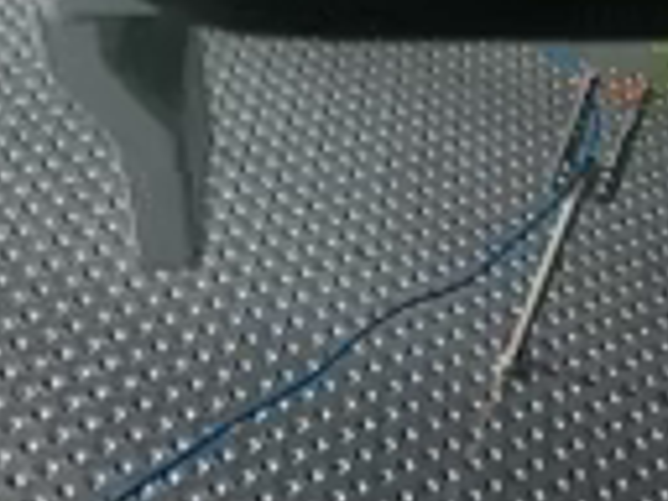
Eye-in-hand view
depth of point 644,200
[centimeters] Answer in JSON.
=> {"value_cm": 92.8}
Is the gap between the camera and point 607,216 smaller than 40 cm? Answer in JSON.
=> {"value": false}
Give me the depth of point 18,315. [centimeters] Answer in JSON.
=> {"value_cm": 72.5}
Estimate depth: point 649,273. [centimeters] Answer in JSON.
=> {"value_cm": 87.0}
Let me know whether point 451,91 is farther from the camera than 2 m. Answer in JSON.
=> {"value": false}
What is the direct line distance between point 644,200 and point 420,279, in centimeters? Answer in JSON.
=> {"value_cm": 18.2}
